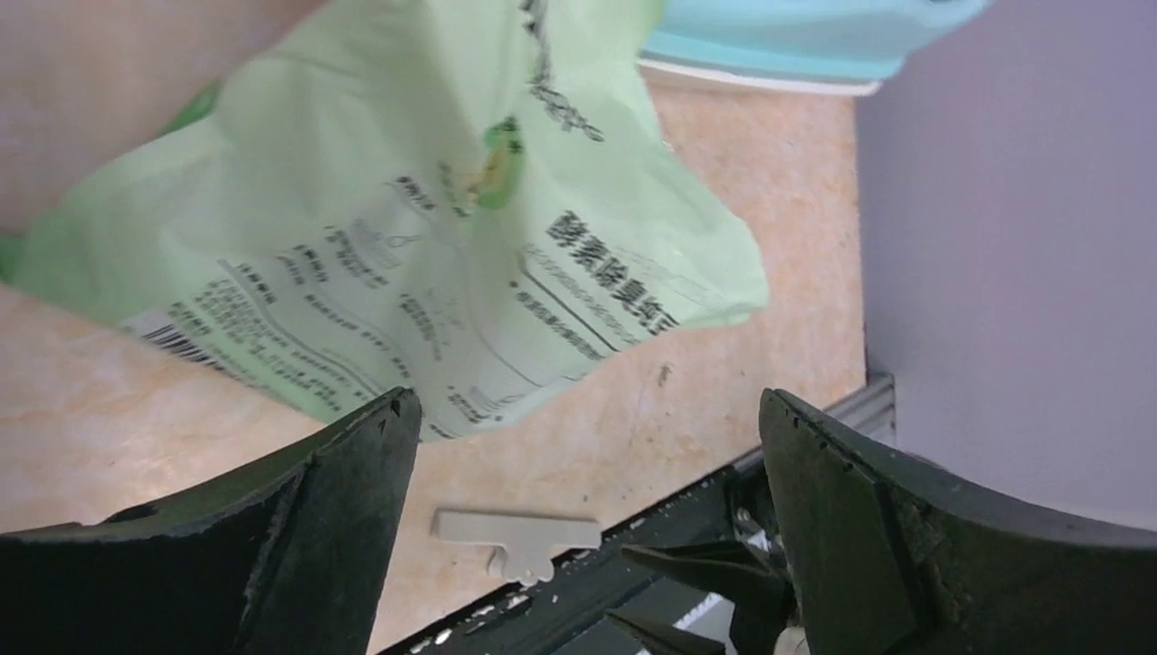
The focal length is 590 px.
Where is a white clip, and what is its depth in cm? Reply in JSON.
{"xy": [524, 538], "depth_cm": 43.3}
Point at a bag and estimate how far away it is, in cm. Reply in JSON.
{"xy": [423, 221], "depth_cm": 21.6}
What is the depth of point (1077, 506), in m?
0.71
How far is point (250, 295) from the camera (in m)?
0.22
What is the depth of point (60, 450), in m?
0.26
